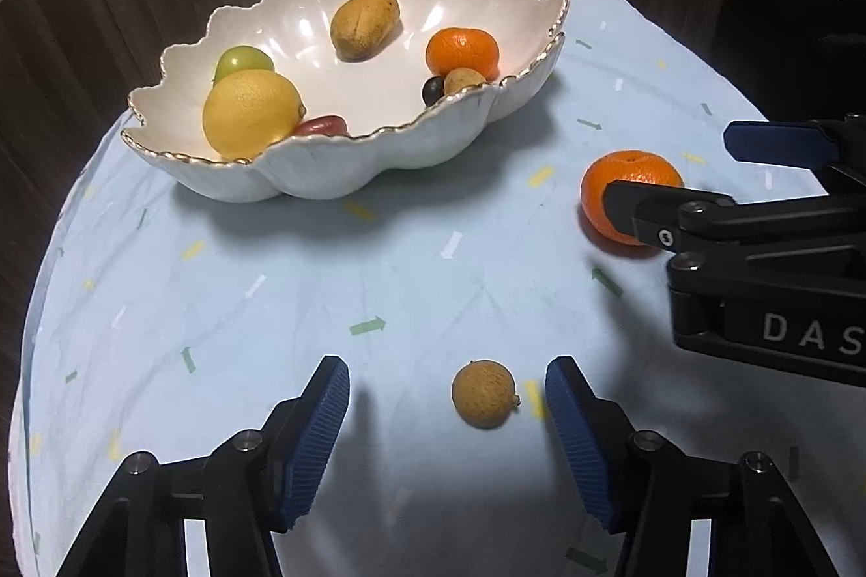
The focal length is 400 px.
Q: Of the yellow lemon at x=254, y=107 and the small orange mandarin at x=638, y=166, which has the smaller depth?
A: It's the small orange mandarin.
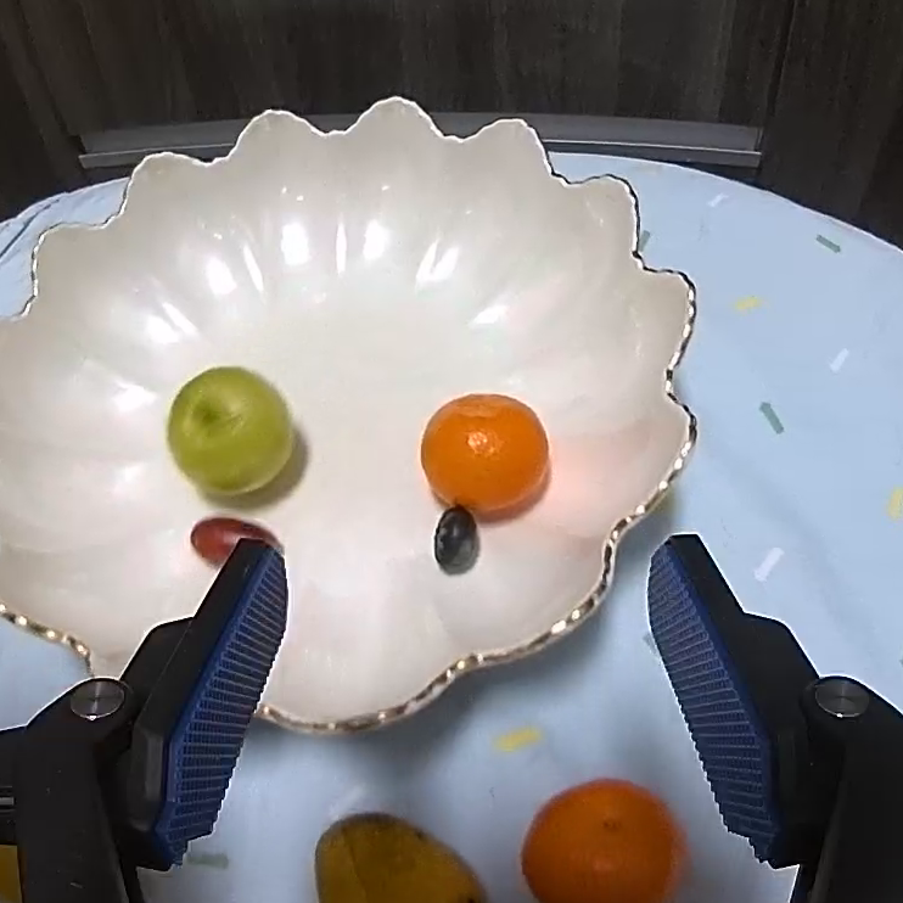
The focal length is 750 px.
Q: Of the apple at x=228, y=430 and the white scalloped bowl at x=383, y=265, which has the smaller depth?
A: It's the apple.
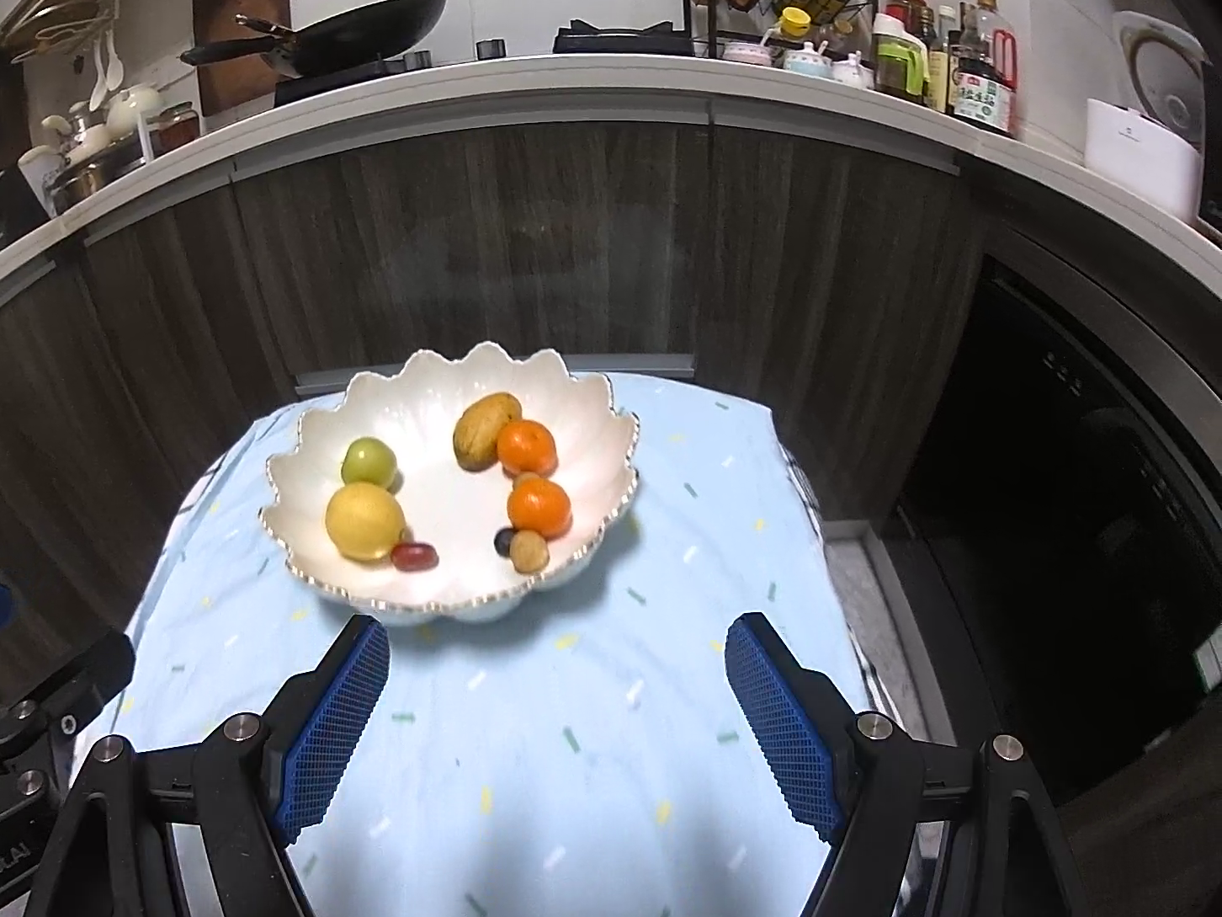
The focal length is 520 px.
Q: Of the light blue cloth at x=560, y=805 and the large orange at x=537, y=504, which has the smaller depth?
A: It's the light blue cloth.
